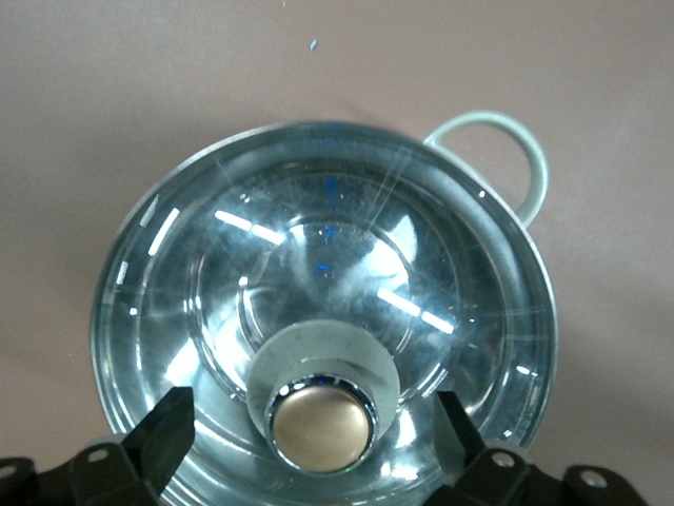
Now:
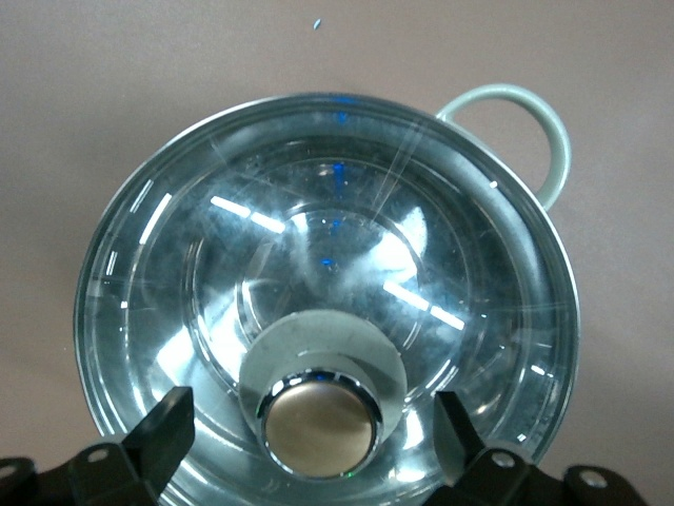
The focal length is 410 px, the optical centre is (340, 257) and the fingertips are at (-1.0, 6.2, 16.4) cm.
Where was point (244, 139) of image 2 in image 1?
[249, 162]
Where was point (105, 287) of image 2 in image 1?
[116, 295]
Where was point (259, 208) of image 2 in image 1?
[260, 220]
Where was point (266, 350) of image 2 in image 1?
[272, 357]
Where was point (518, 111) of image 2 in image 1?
[502, 134]
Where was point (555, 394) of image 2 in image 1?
[536, 394]
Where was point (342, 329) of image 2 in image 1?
[341, 337]
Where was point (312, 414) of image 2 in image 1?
[315, 415]
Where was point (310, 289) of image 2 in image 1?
[308, 297]
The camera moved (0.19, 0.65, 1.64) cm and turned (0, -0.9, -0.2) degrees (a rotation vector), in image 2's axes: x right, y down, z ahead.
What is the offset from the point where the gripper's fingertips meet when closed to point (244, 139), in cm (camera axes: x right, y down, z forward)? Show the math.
Same point in image 1: (249, 162)
Lens distortion: small
With the camera's turn undone = (249, 162) rotated by (0, 0.9, 0.2) degrees = (256, 162)
Disparity in y = 162 - 139 = 23 px
Pixels from centre = 162 - 257 = -95 px
Depth = (focal length * move down - pixels from centre * move ahead) / disparity = (410 * 0.65 - (-95) * 1.64) / 23 = (266.5 - (-155.8)) / 23 = 422.3 / 23 = 18.4 cm
Right of the camera = (x - centre x) * depth / focal length = (244 - 340) * 18.4 / 410 = -4.3 cm
Down from the camera = (y - centre y) * depth / focal length = (139 - 257) * 18.4 / 410 = -5.3 cm
From the fingertips = (right, down, depth) - fingertips = (-4.3, -5.3, 18.4) - (-1.0, 6.2, 16.4) = (-3.3, -11.5, 2.0) cm
Between the fingers? no
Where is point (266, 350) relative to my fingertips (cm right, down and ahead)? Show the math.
Same point in image 1: (272, 357)
Lens distortion: small
With the camera's turn undone = (272, 357) rotated by (0, 0.9, 0.2) degrees = (278, 357)
Disparity in x = 278 - 266 = 12 px
Pixels from centre = 278 - 340 = -62 px
Depth = (focal length * move right - pixels from centre * move ahead) / disparity = (410 * 0.19 - (-62) * 1.64) / 12 = (77.9 - (-101.68)) / 12 = 179.58 / 12 = 15.0 cm
Right of the camera = (x - centre x) * depth / focal length = (266 - 340) * 15.0 / 410 = -2.7 cm
Down from the camera = (y - centre y) * depth / focal length = (350 - 257) * 15.0 / 410 = 3.4 cm
From the fingertips = (right, down, depth) - fingertips = (-2.7, 3.4, 15.0) - (-1.0, 6.2, 16.4) = (-1.7, -2.8, -1.4) cm
Between the fingers? no
